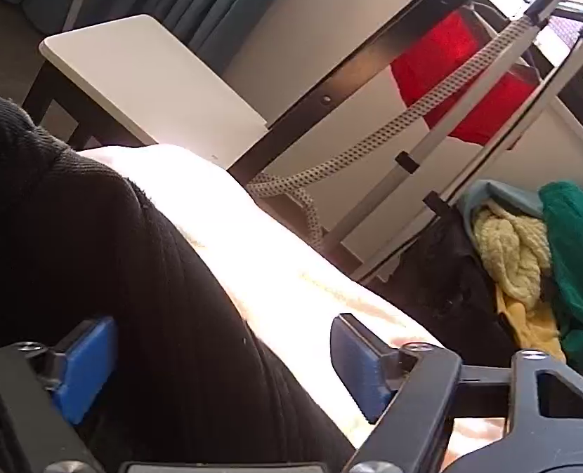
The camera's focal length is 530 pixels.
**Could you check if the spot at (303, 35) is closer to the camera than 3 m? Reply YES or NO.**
YES

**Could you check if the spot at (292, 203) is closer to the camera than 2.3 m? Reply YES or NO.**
YES

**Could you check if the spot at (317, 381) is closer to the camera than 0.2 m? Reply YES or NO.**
NO

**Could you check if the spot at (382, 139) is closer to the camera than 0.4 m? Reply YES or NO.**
NO

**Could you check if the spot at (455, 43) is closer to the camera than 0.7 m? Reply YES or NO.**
NO

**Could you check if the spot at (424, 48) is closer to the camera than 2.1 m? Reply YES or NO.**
YES

